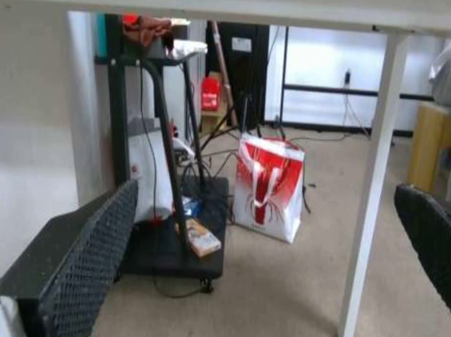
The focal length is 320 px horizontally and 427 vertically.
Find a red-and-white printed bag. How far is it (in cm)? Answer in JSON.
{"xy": [269, 194], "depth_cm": 132.7}
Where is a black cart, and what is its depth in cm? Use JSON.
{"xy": [154, 255], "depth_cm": 109.1}
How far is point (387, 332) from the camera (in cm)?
98.1
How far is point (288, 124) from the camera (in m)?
3.019
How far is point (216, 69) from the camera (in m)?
2.797
